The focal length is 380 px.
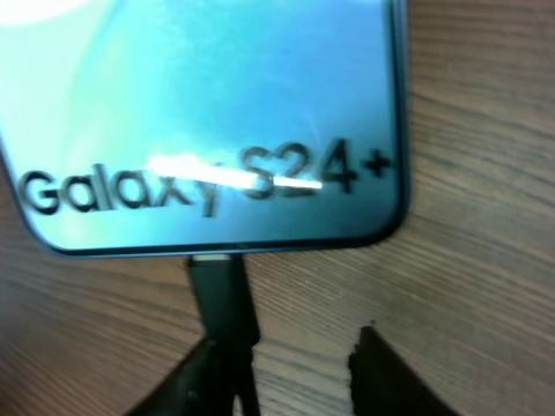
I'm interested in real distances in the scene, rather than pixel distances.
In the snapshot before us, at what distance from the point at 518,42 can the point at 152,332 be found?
0.296 m

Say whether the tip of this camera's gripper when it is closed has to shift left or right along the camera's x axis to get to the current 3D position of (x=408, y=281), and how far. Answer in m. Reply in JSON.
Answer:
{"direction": "right", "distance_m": 0.069}

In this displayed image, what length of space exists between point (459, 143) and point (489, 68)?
44 mm

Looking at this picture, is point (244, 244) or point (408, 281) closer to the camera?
point (244, 244)

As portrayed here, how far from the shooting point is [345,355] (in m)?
0.221

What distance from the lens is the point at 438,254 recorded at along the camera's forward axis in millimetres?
204

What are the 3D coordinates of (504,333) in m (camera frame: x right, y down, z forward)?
(0.120, 0.066, 0.189)

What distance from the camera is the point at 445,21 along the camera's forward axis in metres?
0.208

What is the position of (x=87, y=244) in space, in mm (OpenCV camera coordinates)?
(-33, 6, 67)

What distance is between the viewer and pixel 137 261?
0.285 meters

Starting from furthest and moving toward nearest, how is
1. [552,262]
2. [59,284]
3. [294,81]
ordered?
[59,284] → [552,262] → [294,81]

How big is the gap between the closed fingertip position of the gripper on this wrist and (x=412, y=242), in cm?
13.6

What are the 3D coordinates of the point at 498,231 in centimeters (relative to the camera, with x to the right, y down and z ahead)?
(11.8, 1.3, 19.3)

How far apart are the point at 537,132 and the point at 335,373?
17.6 centimetres

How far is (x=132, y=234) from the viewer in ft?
0.214

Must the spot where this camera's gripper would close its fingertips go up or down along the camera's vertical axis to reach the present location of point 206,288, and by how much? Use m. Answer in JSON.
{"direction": "up", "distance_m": 0.019}

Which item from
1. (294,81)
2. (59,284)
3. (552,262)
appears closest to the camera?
(294,81)

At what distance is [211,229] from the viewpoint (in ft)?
0.206

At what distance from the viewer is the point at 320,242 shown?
2.39 inches

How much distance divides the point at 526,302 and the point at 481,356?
0.122 feet

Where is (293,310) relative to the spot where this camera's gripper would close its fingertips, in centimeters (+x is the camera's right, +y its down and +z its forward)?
(0.4, 3.0, 14.1)

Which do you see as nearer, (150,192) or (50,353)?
(150,192)

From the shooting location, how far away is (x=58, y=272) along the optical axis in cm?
31.6

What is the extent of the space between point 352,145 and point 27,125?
53 millimetres

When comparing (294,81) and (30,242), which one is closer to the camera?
(294,81)

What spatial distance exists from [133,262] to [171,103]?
0.251m

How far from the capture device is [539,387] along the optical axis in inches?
7.15
